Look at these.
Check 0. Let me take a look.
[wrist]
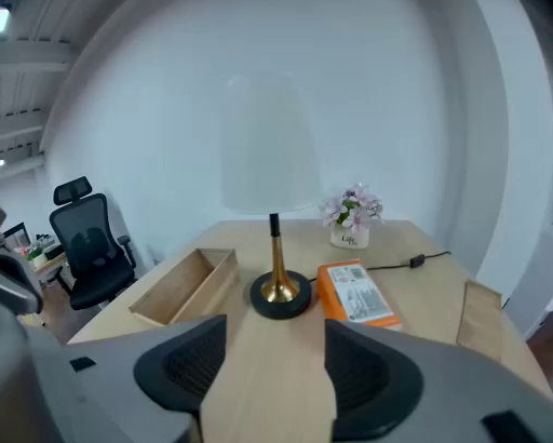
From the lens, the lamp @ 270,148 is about 17.7 cm away.
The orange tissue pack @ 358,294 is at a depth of 21.3 cm.
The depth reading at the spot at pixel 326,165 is 64.6 cm.
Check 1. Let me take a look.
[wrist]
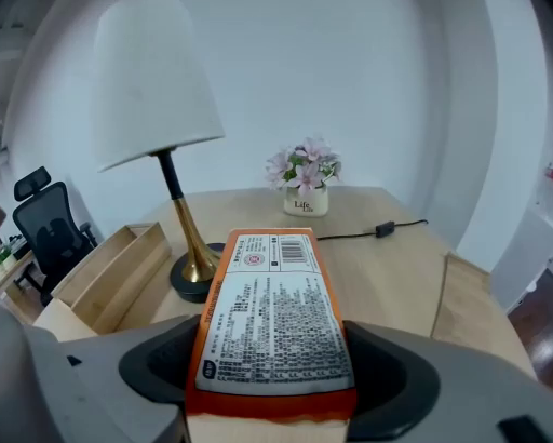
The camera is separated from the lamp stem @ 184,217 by 20.8 cm.
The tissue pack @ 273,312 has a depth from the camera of 8.5 cm.
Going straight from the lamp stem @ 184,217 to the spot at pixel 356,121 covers 62.5 cm.
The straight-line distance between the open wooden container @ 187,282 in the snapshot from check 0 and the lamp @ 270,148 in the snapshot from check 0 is 34.5 cm.
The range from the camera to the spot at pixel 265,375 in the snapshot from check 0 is 17.1 cm.
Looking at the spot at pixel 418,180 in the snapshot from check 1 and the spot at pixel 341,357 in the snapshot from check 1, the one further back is the spot at pixel 418,180 in the snapshot from check 1.
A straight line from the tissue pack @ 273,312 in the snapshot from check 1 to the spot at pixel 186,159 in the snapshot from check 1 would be 75.2 cm long.
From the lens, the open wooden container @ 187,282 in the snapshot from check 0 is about 34.3 cm away.
